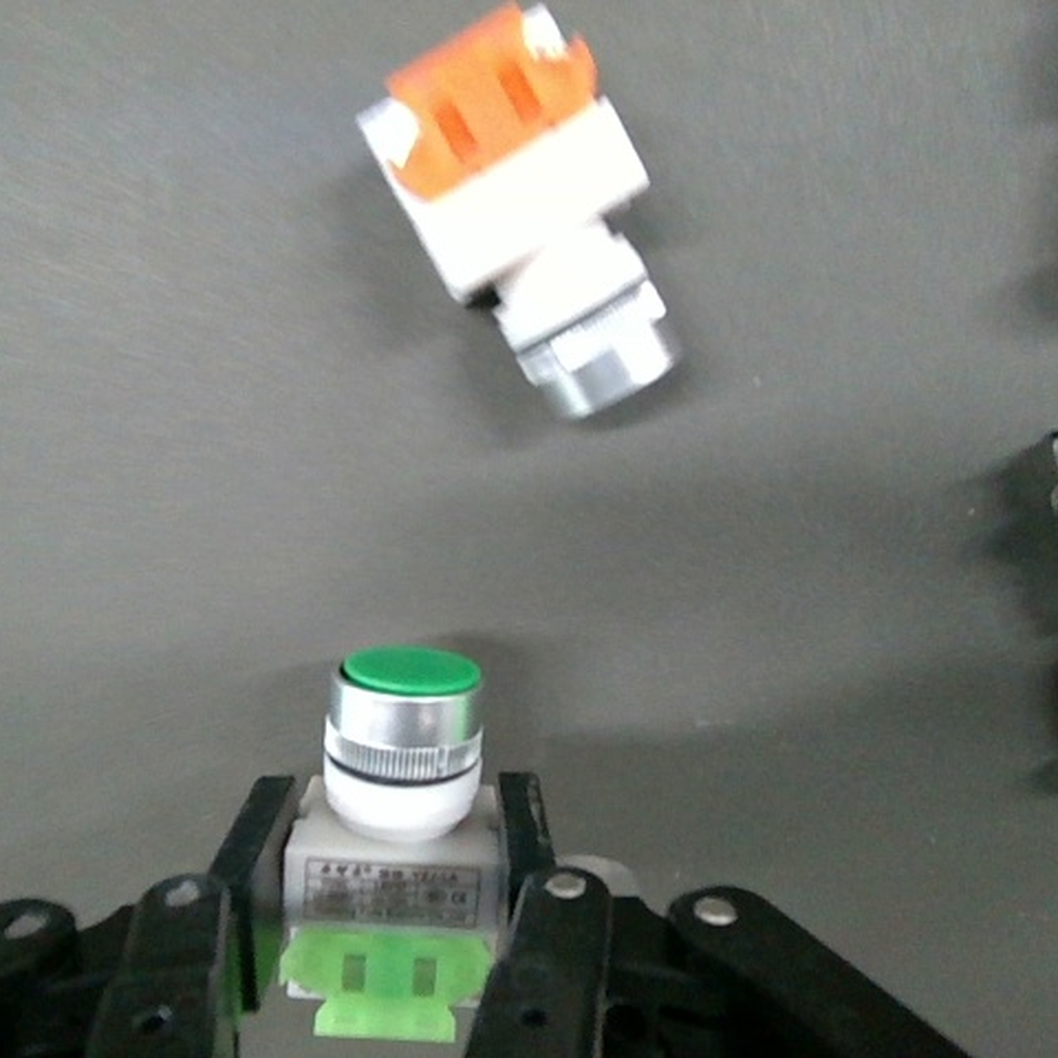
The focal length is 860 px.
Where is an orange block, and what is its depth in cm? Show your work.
Position in the image: (481, 93)
Edges: (449, 42), (515, 149)
Span in pixels = sqrt((515 - 449)^2 + (149 - 42)^2) = 126 px
Actual span ≈ 2.0 cm
Distance = focal length * actual span / span in pixels = 860 * 2.0 / 126 = 13.7 cm
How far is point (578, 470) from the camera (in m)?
0.178
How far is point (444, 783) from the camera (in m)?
0.137
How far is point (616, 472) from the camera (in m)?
0.178
